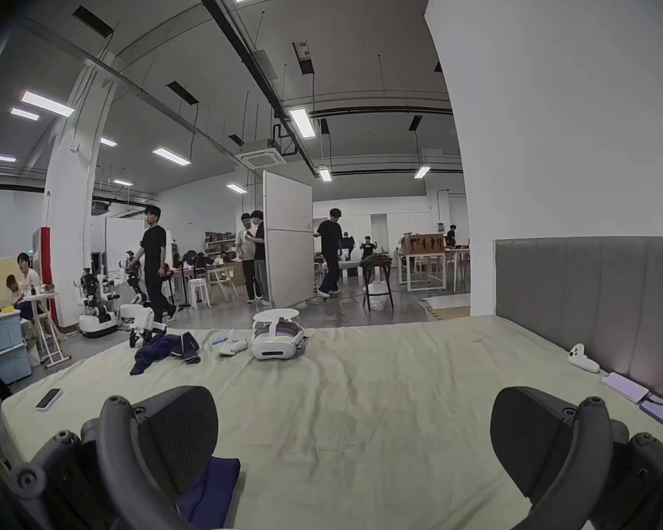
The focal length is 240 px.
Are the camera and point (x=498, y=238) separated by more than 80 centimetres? yes
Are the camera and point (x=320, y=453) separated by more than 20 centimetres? yes
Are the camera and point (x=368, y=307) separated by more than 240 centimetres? yes
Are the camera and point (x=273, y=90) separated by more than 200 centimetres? yes
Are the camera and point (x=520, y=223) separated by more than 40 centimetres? yes
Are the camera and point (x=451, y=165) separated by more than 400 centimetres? yes
